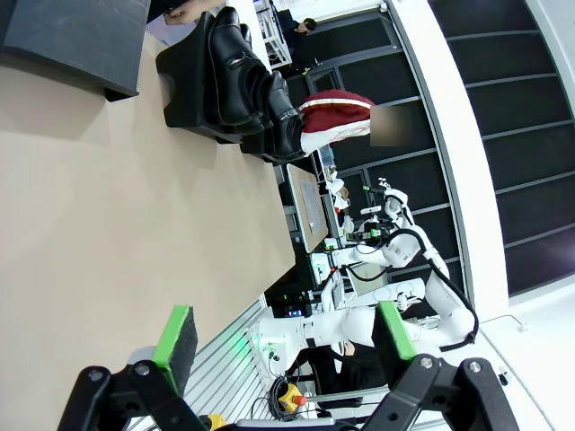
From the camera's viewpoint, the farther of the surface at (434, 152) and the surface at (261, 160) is the surface at (434, 152).
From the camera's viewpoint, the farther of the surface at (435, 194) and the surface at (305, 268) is the surface at (435, 194).
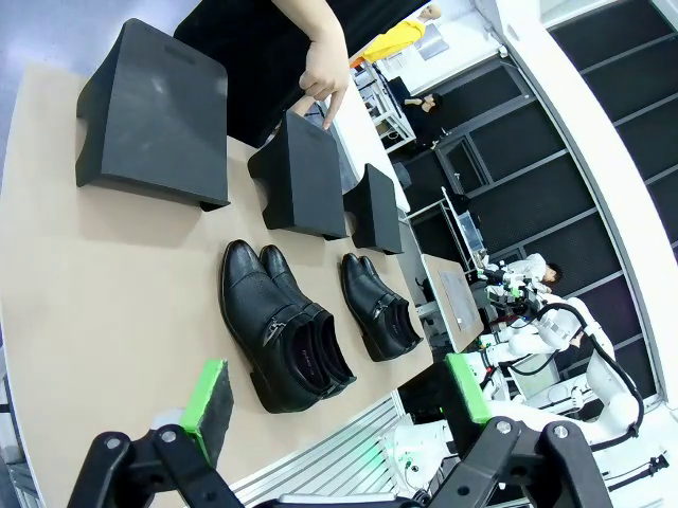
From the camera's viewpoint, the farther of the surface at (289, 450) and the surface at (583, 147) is the surface at (583, 147).
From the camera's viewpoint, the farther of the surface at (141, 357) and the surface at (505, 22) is the surface at (505, 22).
